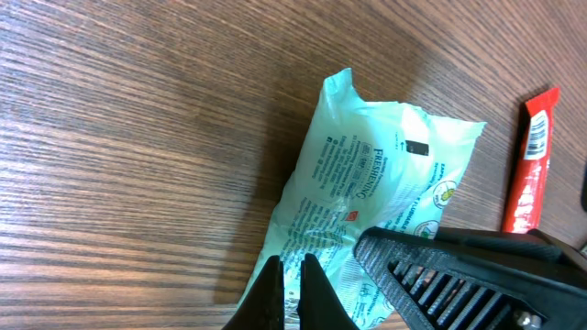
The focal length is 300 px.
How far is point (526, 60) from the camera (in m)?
0.178
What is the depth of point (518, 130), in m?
0.204
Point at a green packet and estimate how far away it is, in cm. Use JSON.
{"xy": [378, 173], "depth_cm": 11.0}
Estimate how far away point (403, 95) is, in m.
0.147
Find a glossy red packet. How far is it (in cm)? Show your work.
Pixel: (528, 184)
Edge pixels: (519, 157), (548, 162)
Span in pixels = √((548 - 519)² + (162 - 157)²) = 29 px
Actual span ≈ 2.1 cm
Distance = focal length · actual span / span in pixels = 300 · 2.1 / 29 = 21.7 cm
